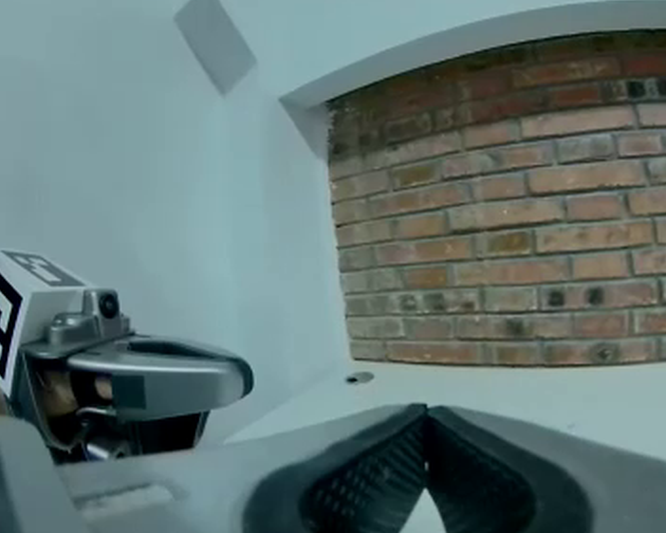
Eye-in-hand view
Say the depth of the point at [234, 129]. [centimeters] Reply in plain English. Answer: The z-distance from the camera to the point at [234, 129] is 67.3 cm.
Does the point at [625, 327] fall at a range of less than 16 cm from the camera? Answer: No.
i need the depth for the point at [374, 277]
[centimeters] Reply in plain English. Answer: Seen from the camera, the point at [374, 277] lies at a depth of 70.1 cm.
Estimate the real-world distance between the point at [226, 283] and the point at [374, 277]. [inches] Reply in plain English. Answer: In the real scene, the point at [226, 283] and the point at [374, 277] are separated by 13.5 in, point to point.
